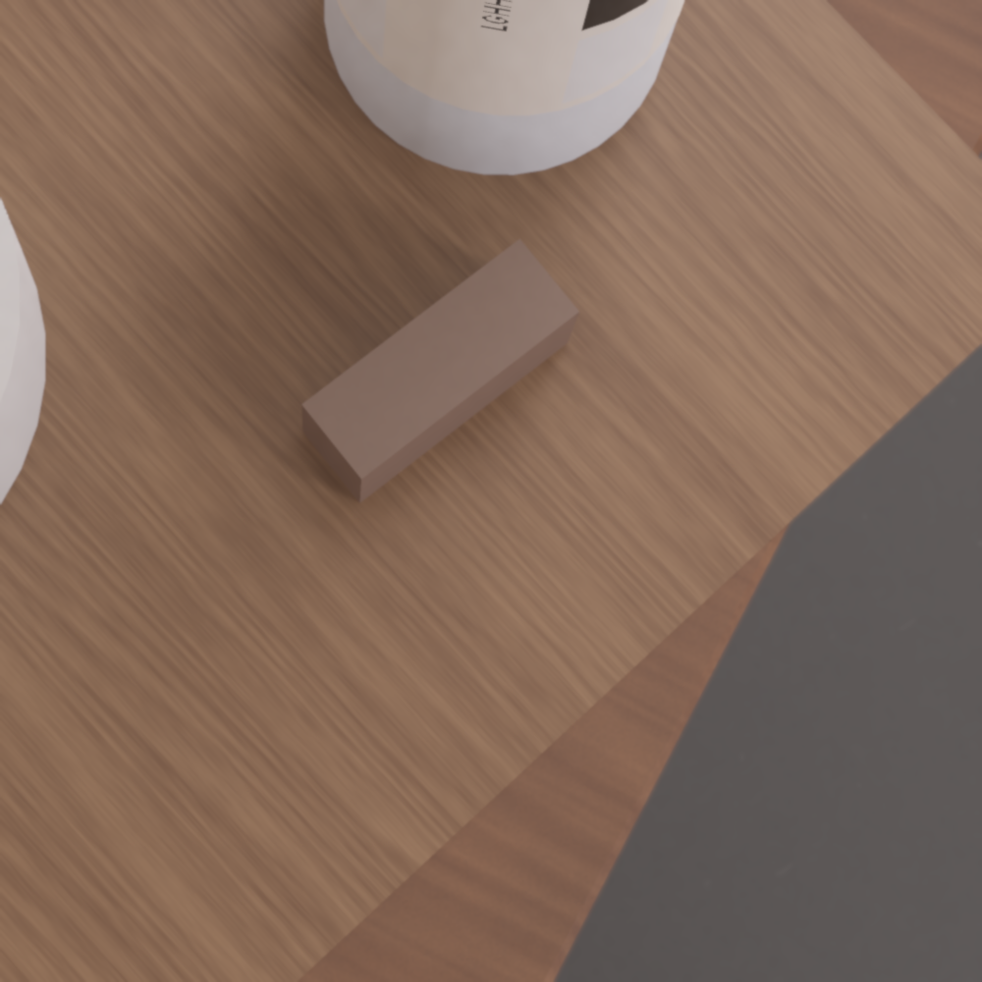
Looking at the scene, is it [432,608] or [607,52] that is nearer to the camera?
[607,52]

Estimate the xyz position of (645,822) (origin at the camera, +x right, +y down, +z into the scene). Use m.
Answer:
(0.086, 0.185, 1.486)

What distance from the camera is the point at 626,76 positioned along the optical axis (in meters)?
0.54

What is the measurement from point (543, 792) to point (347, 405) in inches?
3.58

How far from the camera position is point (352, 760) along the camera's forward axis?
55.3 centimetres

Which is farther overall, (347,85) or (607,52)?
(347,85)

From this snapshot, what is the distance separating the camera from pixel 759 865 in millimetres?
1486

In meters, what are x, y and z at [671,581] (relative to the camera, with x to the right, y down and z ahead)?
(0.038, 0.019, 0.564)

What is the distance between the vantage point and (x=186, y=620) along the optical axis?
21.89 inches

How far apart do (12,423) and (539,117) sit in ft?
0.40

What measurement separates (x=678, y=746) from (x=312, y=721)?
37.67 inches

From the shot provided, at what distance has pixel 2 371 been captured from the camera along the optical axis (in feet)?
1.69

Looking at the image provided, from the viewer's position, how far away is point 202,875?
547mm

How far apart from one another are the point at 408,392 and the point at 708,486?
72 mm

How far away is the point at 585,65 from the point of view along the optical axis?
1.695ft

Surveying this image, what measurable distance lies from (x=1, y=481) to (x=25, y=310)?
1.60 inches

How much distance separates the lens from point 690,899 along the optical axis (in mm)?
1480

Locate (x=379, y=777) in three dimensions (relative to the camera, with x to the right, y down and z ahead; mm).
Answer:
(-23, 59, 553)

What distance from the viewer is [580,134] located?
1.845 feet

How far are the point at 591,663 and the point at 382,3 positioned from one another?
5.72 inches
